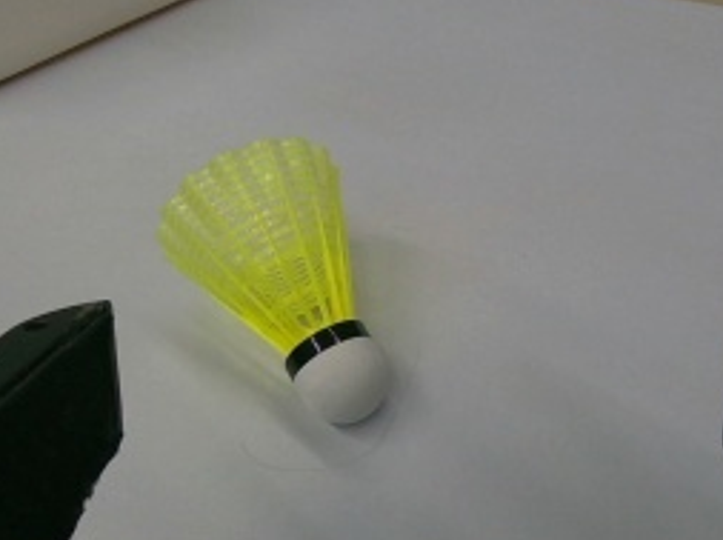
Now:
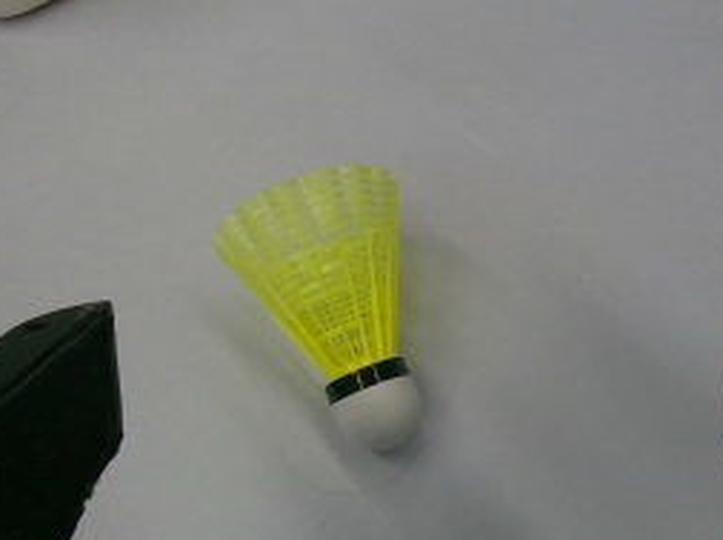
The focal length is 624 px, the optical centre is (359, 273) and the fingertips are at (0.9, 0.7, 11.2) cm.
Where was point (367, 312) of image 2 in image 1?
[322, 275]
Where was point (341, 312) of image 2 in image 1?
[295, 277]
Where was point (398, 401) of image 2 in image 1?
[362, 360]
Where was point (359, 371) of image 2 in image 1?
[317, 334]
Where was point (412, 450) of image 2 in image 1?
[381, 426]
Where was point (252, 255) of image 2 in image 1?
[200, 231]
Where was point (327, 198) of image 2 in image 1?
[271, 167]
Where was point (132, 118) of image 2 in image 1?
[66, 175]
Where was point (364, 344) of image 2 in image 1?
[321, 306]
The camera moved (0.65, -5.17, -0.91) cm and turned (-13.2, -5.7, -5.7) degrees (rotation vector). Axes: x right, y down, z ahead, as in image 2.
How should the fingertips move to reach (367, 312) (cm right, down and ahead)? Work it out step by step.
Same point in image 1: (322, 275)
Lens distortion: small
Corrected for the turn = (322, 275) rotated by (13.2, 5.7, 5.7) degrees = (391, 128)
Shift in y = 128 - 312 = -184 px
Pixels from centre = 128 - 273 = -145 px
Depth = (focal length · move down - pixels from centre · move ahead) / shift = (624 · (-5.17) - (-145) · (-0.91)) / (-184) = (-3226.08 - 131.95) / (-184) = -3358.03 / (-184) = 18.3 cm
Right of the camera = (x - centre x) · depth / focal length = (367 - 359) · 18.3 / 624 = 0.2 cm
Down from the camera = (y - centre y) · depth / focal length = (312 - 273) · 18.3 / 624 = 1.1 cm
Offset = (right, down, depth) - fingertips = (0.2, 1.1, 18.3) - (0.9, 0.7, 11.2) = (-0.7, 0.4, 7.1) cm
Between the fingers? no
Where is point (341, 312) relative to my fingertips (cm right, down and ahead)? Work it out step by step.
Same point in image 1: (295, 277)
Lens distortion: small
Corrected for the turn = (295, 277) rotated by (13.2, 5.7, 5.7) degrees = (364, 128)
Shift in y = 128 - 312 = -184 px
Pixels from centre = 128 - 273 = -145 px
Depth = (focal length · move down - pixels from centre · move ahead) / shift = (624 · (-5.17) - (-145) · (-0.91)) / (-184) = (-3226.08 - 131.95) / (-184) = -3358.03 / (-184) = 18.3 cm
Right of the camera = (x - centre x) · depth / focal length = (341 - 359) · 18.3 / 624 = -0.5 cm
Down from the camera = (y - centre y) · depth / focal length = (312 - 273) · 18.3 / 624 = 1.1 cm
Offset = (right, down, depth) - fingertips = (-0.5, 1.1, 18.3) - (0.9, 0.7, 11.2) = (-1.4, 0.4, 7.1) cm
Between the fingers? no
